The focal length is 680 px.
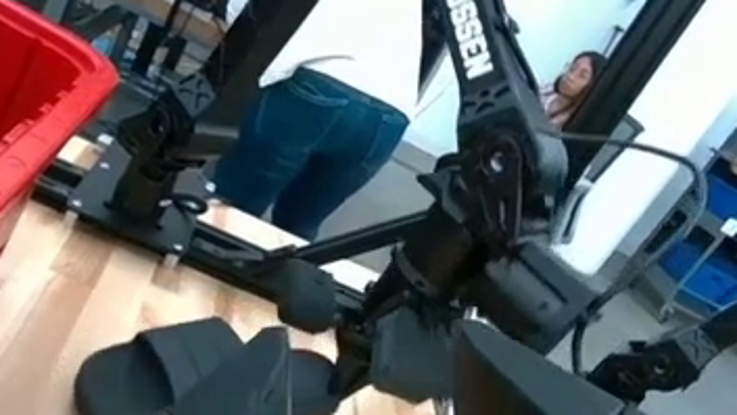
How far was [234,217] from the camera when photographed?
860mm

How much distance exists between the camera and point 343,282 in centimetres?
85.3

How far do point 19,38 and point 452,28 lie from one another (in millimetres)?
310

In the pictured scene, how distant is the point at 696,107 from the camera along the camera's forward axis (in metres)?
4.263

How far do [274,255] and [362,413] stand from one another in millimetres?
194

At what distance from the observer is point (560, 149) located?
19.56 inches

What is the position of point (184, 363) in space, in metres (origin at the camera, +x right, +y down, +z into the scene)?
(-0.138, 0.117, 0.493)

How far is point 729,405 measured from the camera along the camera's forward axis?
404.8cm

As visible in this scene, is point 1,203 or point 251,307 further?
point 251,307

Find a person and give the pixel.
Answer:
[322, 86]

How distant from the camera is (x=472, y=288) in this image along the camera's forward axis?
0.491 m

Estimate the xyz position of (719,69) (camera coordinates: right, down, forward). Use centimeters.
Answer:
(206.6, -81.1, 419.5)

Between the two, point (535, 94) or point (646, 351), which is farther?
point (646, 351)

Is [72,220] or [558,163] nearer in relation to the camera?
[558,163]

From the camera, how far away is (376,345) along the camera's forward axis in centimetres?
49.7

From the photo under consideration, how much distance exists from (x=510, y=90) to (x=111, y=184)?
44.9 centimetres

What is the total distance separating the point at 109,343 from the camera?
0.536m

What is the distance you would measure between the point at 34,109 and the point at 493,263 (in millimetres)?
349
